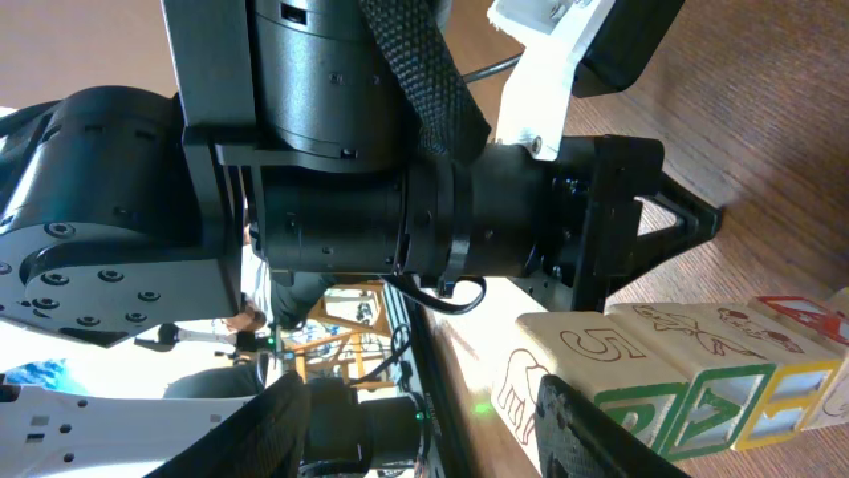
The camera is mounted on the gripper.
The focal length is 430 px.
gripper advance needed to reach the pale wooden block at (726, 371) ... 0.7 cm
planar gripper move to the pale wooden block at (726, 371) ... 7.2 cm right / 0.1 cm up
